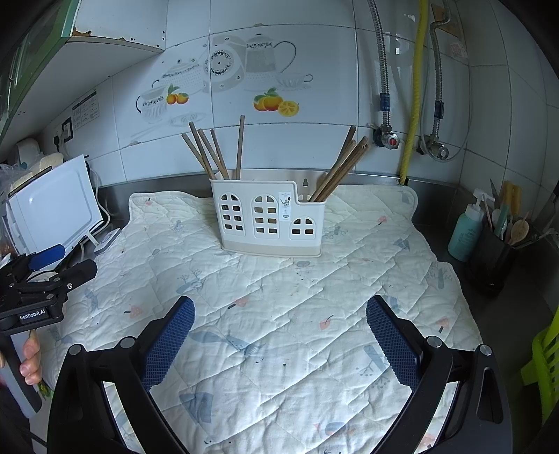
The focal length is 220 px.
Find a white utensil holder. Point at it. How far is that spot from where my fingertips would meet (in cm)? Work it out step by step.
Where the fingertips would meet: pixel (280, 296), depth ≈ 12.9 cm
White utensil holder: pixel (265, 216), depth ≈ 35.5 cm
Forward = object depth - fingertip depth = 35.5 - 12.9 = 22.6 cm
Right of the fingertips ≈ -2.4 cm
Down from the fingertips ≈ -7.1 cm
Straight-line distance = sqrt(forward^2 + right^2 + down^2) = sqrt(22.6^2 + (-2.4)^2 + (-7.1)^2) = 23.8 cm
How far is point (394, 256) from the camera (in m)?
0.372
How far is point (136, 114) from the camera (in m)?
0.422
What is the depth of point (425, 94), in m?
0.315
